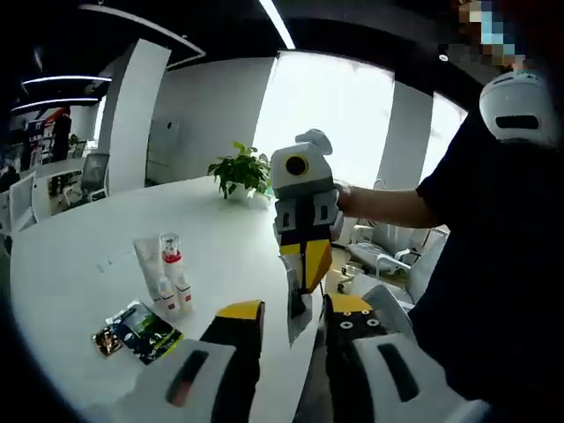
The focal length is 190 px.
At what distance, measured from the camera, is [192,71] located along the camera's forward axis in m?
2.373

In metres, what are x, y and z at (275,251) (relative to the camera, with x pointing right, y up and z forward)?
(-0.038, -0.153, 0.699)

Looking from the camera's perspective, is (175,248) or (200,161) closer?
(175,248)

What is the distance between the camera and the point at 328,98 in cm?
215.8

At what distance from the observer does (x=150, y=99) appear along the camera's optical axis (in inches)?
73.71

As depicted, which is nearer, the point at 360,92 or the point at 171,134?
the point at 360,92

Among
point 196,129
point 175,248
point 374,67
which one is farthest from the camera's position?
point 196,129

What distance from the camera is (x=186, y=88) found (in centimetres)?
247.2

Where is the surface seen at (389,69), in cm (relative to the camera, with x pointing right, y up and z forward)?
(146.4, 200.5, 172.7)

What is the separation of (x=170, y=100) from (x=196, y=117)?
0.900 meters

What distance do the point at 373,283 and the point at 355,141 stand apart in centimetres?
182.1

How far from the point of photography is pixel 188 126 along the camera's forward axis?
8.645 feet

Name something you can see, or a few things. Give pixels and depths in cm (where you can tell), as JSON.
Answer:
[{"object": "thin white sachet", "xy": [298, 319]}, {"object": "tube", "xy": [168, 278], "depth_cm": 29.5}, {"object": "white table", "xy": [79, 256]}, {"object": "potted plant", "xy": [241, 170], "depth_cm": 102.6}]

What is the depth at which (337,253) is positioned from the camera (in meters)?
2.410

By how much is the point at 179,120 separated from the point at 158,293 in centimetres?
337.3

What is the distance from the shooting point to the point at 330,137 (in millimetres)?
2301

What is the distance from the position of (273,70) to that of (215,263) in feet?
9.223

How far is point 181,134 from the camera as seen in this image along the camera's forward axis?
2693 mm
